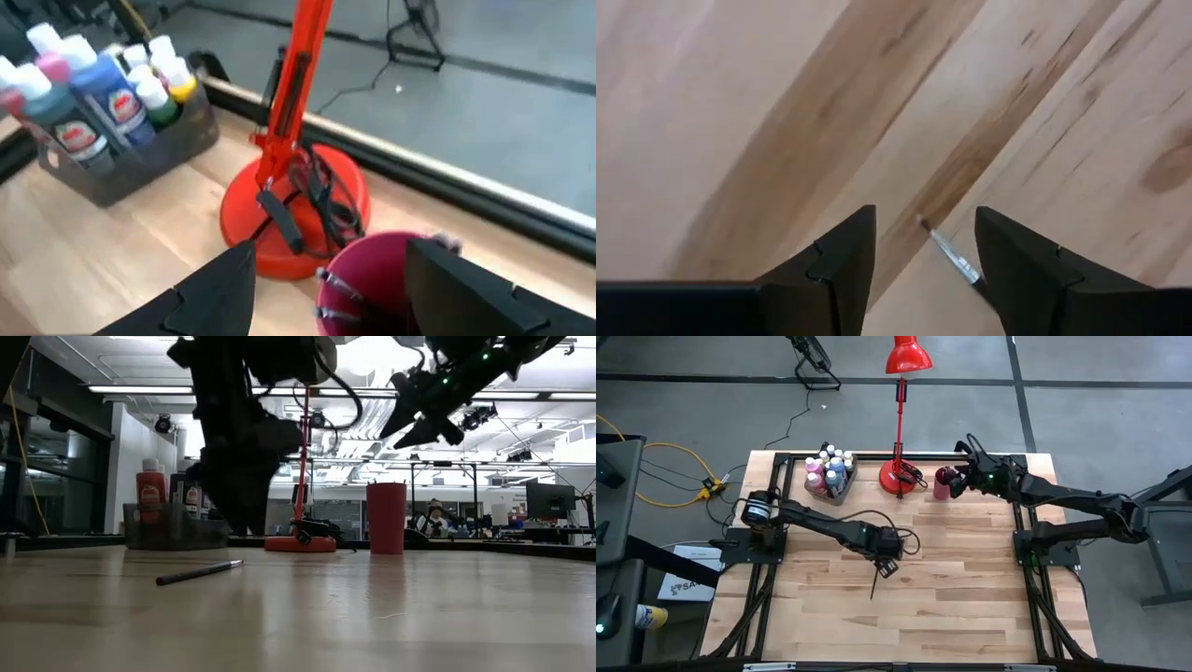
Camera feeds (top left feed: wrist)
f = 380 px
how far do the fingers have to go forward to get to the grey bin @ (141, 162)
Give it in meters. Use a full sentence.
The gripper's remaining advance to be level with the grey bin @ (141, 162) is 0.328 meters.

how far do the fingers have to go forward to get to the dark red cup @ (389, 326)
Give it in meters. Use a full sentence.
The gripper's remaining advance to be level with the dark red cup @ (389, 326) is 0.085 meters.

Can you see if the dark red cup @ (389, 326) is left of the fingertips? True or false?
false

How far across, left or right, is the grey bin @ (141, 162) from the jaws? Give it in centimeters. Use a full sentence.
Centering the tool tip on the grey bin @ (141, 162) calls for a sideways translation of 19.7 centimeters left.

